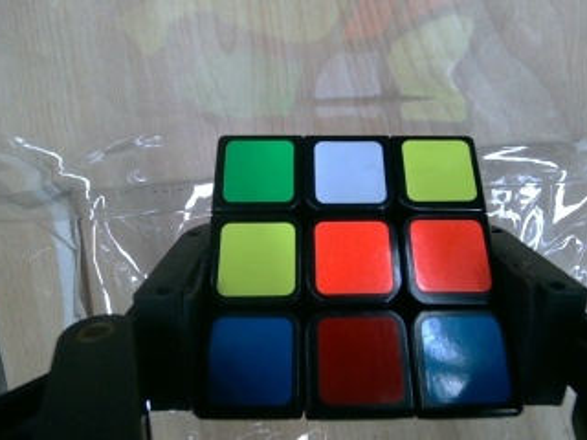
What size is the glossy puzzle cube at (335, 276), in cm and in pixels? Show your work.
Real size ~ 5.3 cm
Opposite edges: (211, 276), (492, 276)
Size in the image = 492 - 211 = 281 px
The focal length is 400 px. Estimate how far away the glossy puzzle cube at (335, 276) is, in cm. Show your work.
Distance = focal length * real size / size in the image = 400 * 5.3 / 281 = 7.5 cm
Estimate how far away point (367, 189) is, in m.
0.08
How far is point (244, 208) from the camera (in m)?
0.08
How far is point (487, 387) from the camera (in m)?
0.07
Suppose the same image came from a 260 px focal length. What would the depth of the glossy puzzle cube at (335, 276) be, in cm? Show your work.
Distance = focal length * real size / size in the image = 260 * 5.3 / 281 = 4.9 cm
